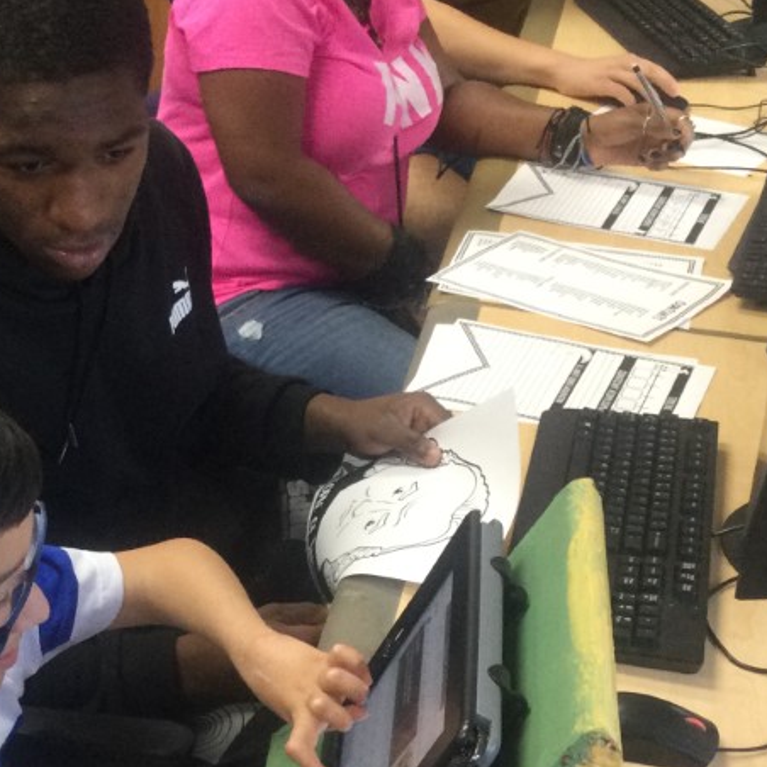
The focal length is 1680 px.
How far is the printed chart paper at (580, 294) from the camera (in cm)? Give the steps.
Opposite edges: (453, 257), (708, 307)
Physical size ≈ 29.6 cm
Size in pixels = √((708 - 453)² + (307 - 257)²) = 260 px
Distance from the camera = focal length × physical size / size in pixels = 1680 × 29.6 / 260 = 191.3 cm
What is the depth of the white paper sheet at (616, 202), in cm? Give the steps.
Opposite edges: (504, 183), (733, 223)
Physical size ≈ 29.6 cm
Size in pixels = √((733 - 504)² + (223 - 183)²) = 232 px
Distance from the camera = focal length × physical size / size in pixels = 1680 × 29.6 / 232 = 214.3 cm
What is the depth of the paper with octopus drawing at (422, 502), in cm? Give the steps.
Opposite edges: (310, 560), (520, 459)
Physical size ≈ 20.8 cm
Size in pixels = √((520 - 310)² + (560 - 459)²) = 233 px
Distance from the camera = focal length × physical size / size in pixels = 1680 × 20.8 / 233 = 150.0 cm
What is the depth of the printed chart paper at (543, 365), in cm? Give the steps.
Opposite edges: (418, 357), (698, 409)
Physical size ≈ 29.4 cm
Size in pixels = √((698 - 418)² + (409 - 357)²) = 285 px
Distance from the camera = focal length × physical size / size in pixels = 1680 × 29.4 / 285 = 173.3 cm
